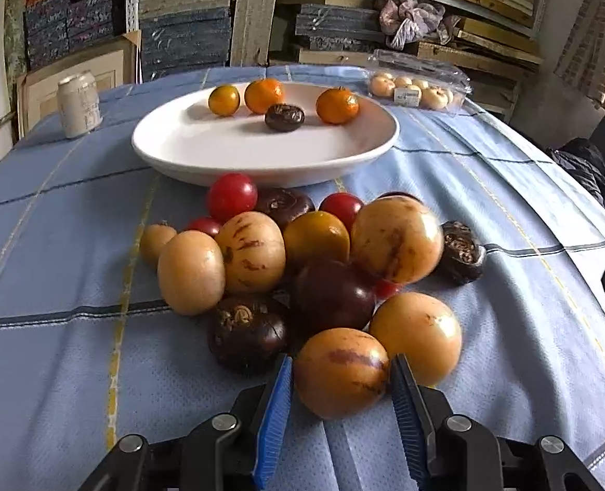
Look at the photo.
Taking point (x=174, y=111) as the reference, how far behind it is point (x=434, y=98) in depth?
Along the viewing axis, point (x=434, y=98) lies beyond point (x=174, y=111) by 12.4 cm.
Now determine: point (x=604, y=334) or point (x=550, y=71), which is farther from the camera?
Of point (x=604, y=334) and point (x=550, y=71), the one with the larger depth is point (x=550, y=71).
is the camera less than 6 cm away from point (x=98, y=385)
Write 1 for yes and 0 for no.
0
